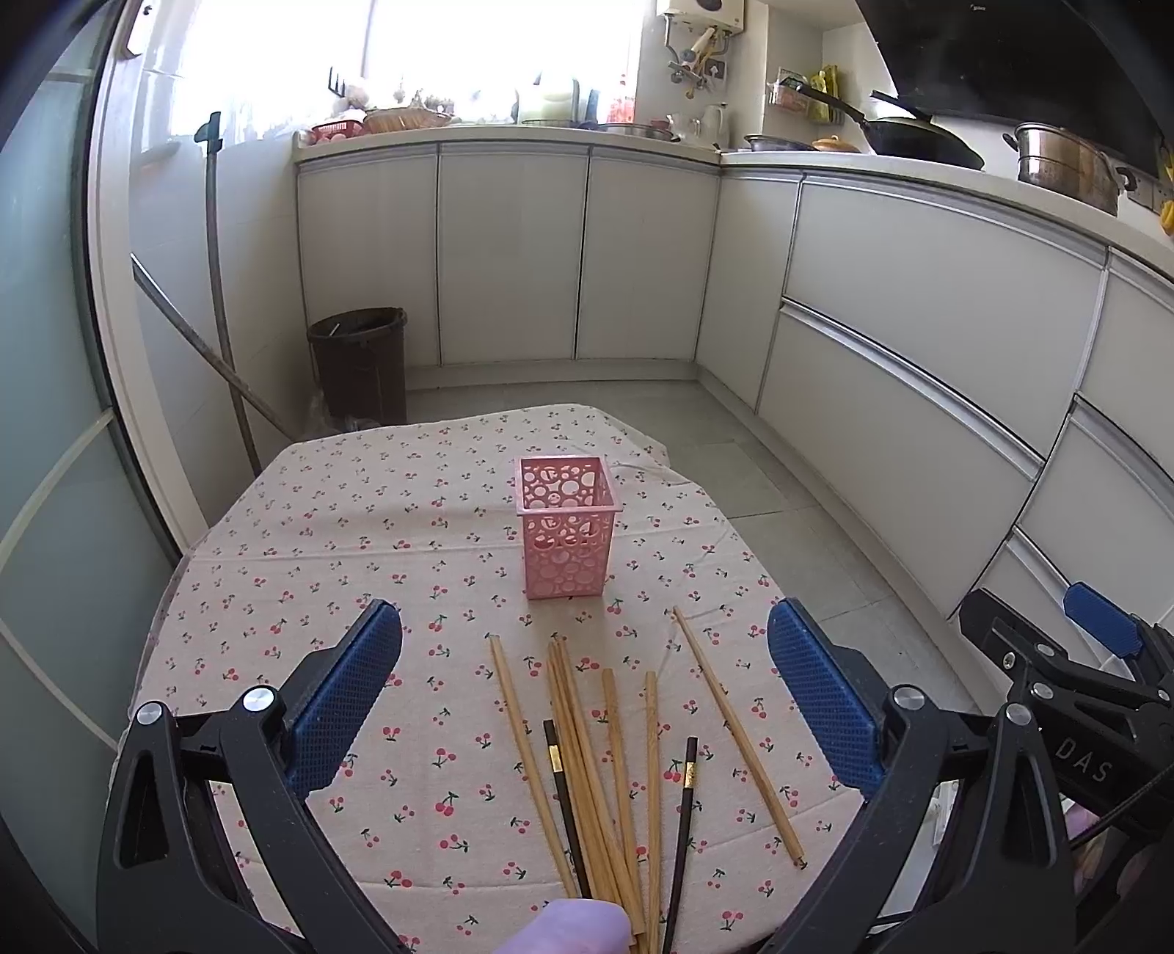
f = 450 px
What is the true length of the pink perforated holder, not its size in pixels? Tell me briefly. Somewhere around 122 mm.
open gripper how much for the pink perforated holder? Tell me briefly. Looks like 70 mm.
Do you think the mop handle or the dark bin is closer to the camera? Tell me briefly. It looks like the mop handle is nearer.
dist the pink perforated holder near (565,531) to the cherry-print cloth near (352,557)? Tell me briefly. Around 222 mm, point to point.
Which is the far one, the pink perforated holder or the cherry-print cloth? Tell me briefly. The cherry-print cloth is more distant.
